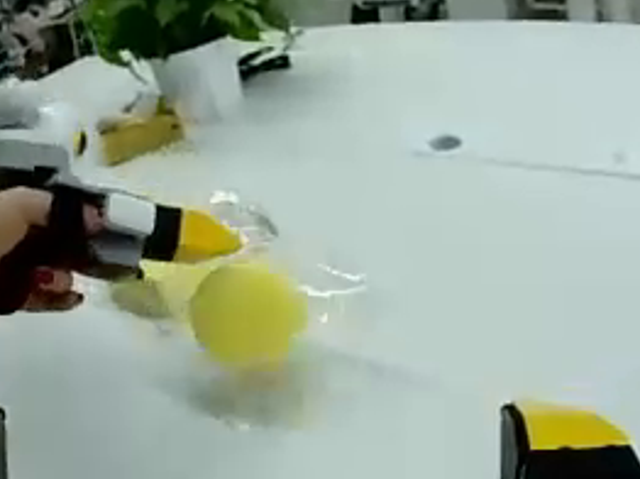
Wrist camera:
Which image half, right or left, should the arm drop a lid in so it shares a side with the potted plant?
Left
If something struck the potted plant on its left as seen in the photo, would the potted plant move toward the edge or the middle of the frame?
The middle
